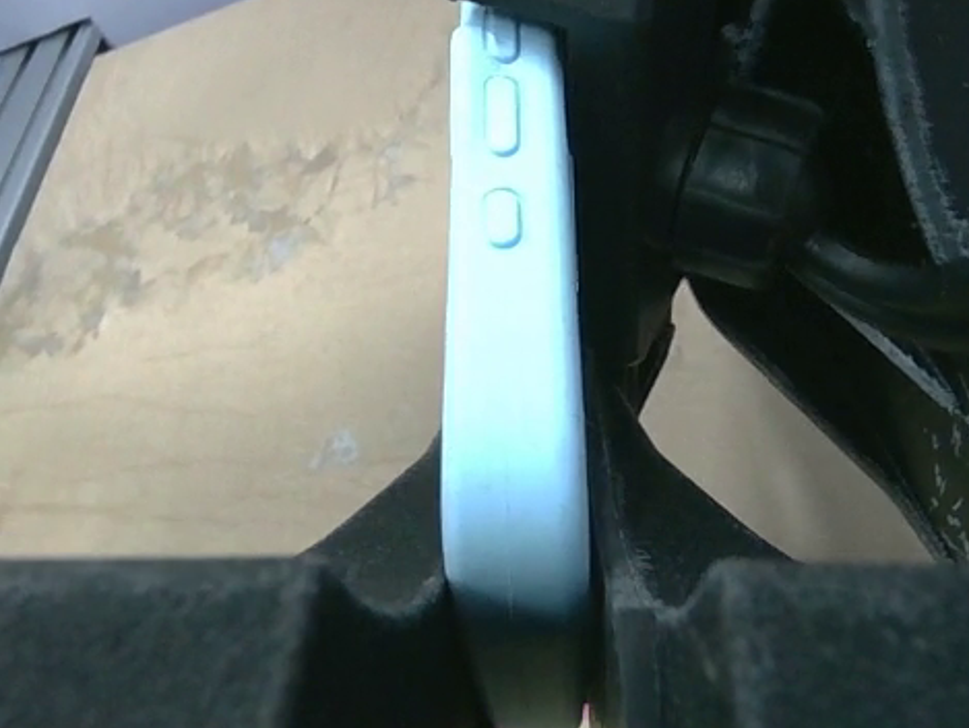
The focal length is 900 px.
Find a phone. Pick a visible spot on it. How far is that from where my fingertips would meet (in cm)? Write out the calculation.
Where the fingertips would meet: pixel (544, 394), depth: about 15.0 cm
Phone: pixel (515, 520), depth: about 7.1 cm
Ahead = object depth - fingertip depth = 7.1 - 15.0 = -7.9 cm
Right of the fingertips: about -0.1 cm
Down from the fingertips: about 0.2 cm
Straight-line distance = sqrt(ahead^2 + right^2 + down^2) = sqrt((-7.9)^2 + (-0.1)^2 + 0.2^2) = 7.9 cm
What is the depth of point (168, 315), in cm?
36.0
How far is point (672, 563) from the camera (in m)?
0.07
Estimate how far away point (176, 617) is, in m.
0.03
